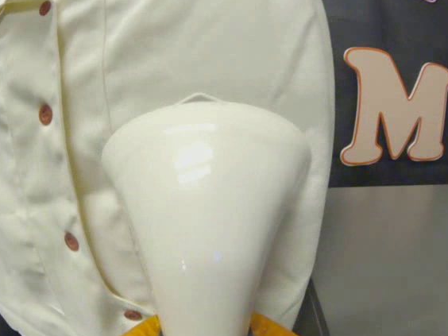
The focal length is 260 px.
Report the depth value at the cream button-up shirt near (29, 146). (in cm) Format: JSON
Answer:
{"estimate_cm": 13.0}
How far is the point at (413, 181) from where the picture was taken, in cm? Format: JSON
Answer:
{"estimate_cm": 54.0}
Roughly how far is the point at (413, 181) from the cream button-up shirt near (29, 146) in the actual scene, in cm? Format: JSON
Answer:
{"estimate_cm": 75.0}
